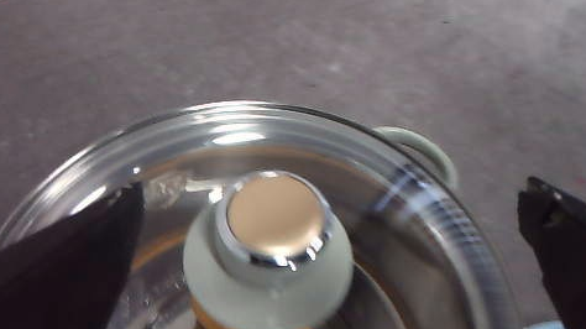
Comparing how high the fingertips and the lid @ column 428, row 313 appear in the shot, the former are higher.
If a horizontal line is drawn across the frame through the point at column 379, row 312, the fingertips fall above it.
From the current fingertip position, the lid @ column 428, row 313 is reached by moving 55 millimetres right, 169 millimetres down and 147 millimetres forward.
